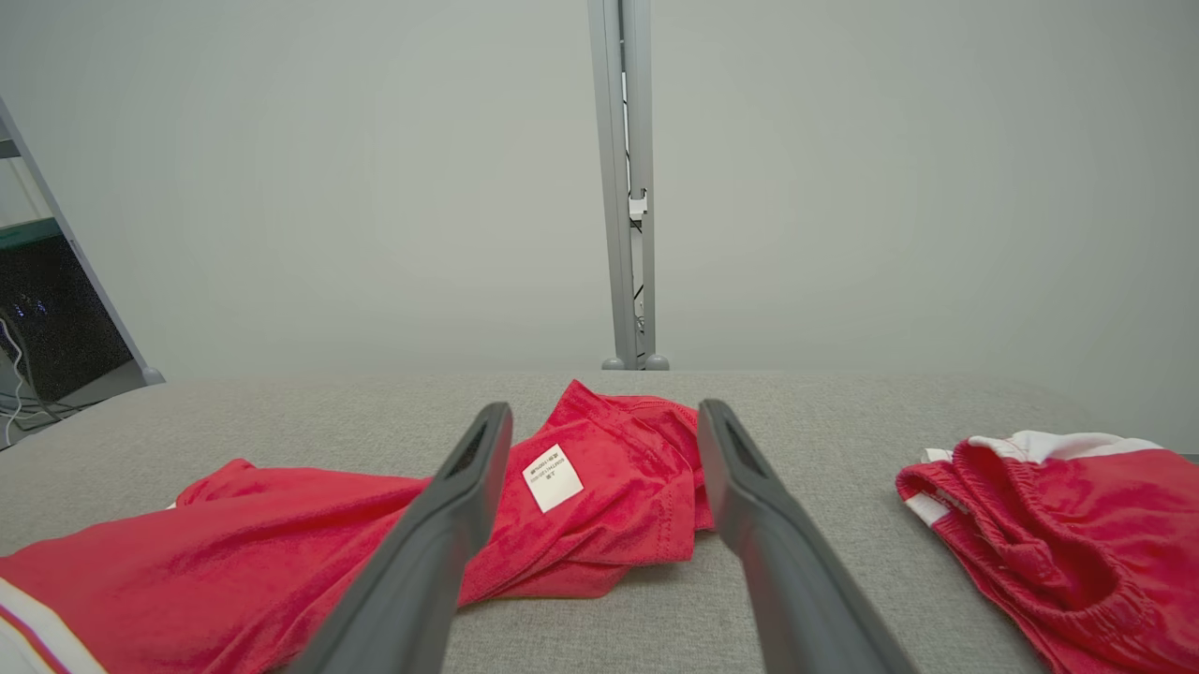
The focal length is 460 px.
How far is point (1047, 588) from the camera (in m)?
0.20
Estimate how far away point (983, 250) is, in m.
0.61
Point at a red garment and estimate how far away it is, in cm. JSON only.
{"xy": [193, 588], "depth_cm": 21.2}
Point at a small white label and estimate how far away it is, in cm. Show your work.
Position in the image: (551, 478)
Opposite edges: (538, 457), (564, 500)
Apparent size = √((564 - 538)² + (500 - 457)²) = 50 px
Physical size ≈ 2.8 cm
Depth = focal length · physical size / apparent size = 460 · 2.8 / 50 = 25.8 cm
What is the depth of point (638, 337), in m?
0.77
